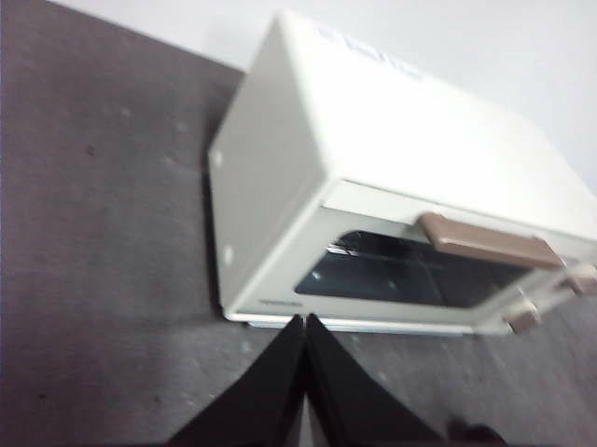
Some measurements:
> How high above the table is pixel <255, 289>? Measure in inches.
2.8in
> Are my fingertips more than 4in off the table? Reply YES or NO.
YES
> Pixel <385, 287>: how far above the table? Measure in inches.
0.9in
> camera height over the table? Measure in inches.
12.8in
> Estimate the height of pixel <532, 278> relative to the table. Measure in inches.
5.5in
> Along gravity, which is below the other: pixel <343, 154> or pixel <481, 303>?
pixel <481, 303>
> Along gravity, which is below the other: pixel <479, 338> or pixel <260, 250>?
pixel <479, 338>
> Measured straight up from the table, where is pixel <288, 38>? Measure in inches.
8.0in
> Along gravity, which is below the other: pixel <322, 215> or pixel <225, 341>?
pixel <225, 341>
